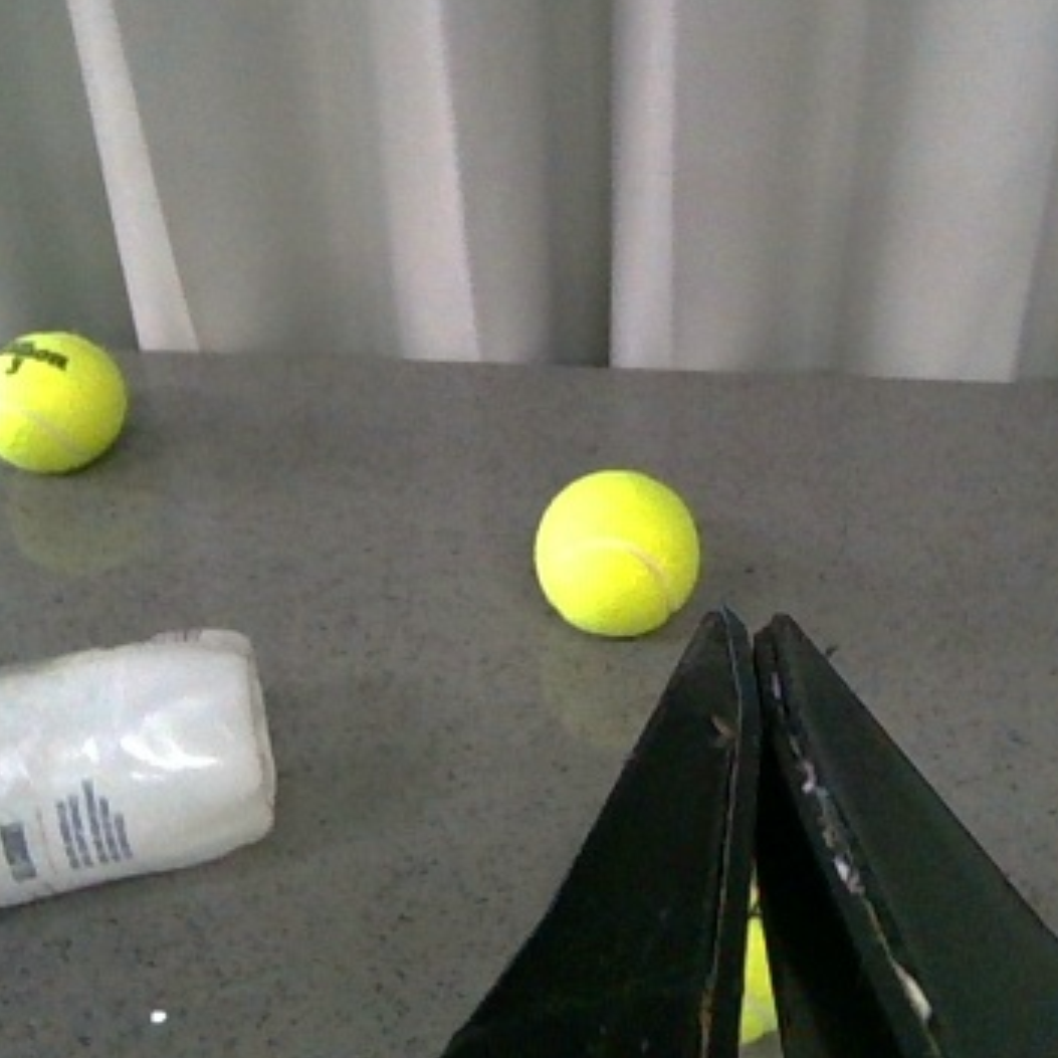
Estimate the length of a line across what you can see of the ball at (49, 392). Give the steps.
Actual size ≈ 6.8 cm
Edges: (49, 333), (49, 471)
Size in pixels = 471 - 333 = 138 px
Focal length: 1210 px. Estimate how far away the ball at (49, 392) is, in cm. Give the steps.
Depth = focal length × actual size / size in pixels = 1210 × 6.8 / 138 = 59.6 cm
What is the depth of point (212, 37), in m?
0.63
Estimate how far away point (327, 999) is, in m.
0.36
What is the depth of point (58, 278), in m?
0.74
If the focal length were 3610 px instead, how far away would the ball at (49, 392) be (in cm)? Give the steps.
Depth = focal length × actual size / size in pixels = 3610 × 6.8 / 138 = 177.9 cm
